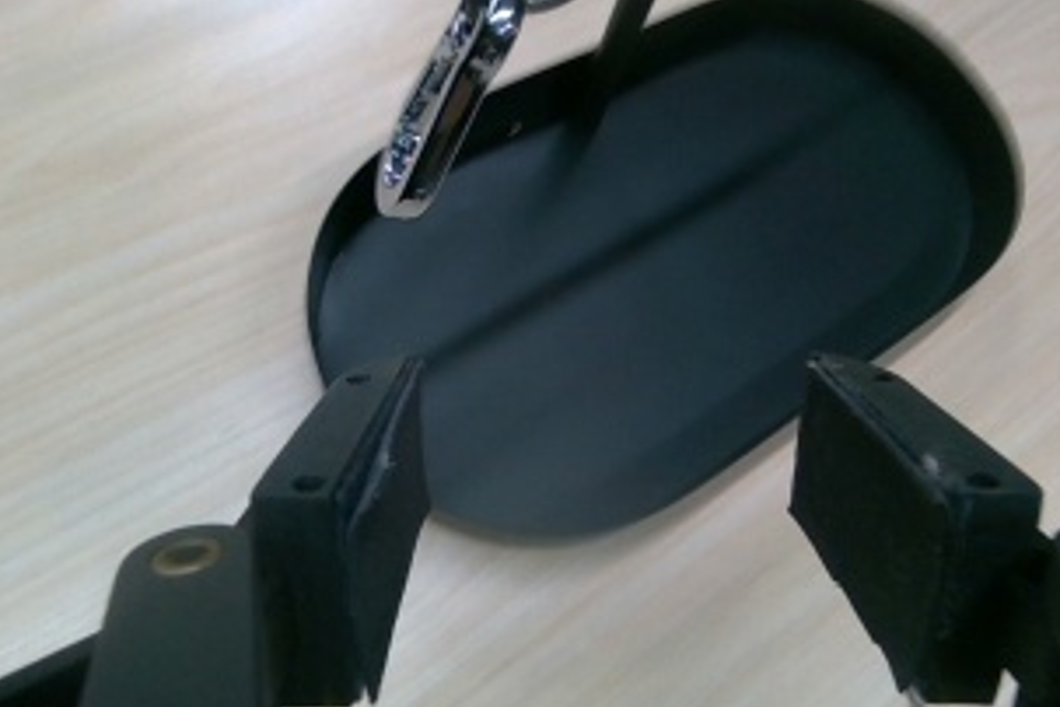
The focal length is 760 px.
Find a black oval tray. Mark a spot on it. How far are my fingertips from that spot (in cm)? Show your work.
Where the fingertips would meet: at (603, 414), depth ≈ 11.4 cm
Black oval tray: at (746, 229), depth ≈ 30.7 cm
Ahead = object depth - fingertip depth = 30.7 - 11.4 = 19.3 cm
Right of the fingertips ≈ 7.4 cm
Down from the fingertips ≈ -6.2 cm
Straight-line distance = √(ahead² + right² + down²) = √(19.3² + 7.4² + (-6.2)²) = 21.6 cm
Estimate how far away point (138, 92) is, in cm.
27.9
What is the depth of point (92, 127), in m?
0.271
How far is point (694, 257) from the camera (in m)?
0.298
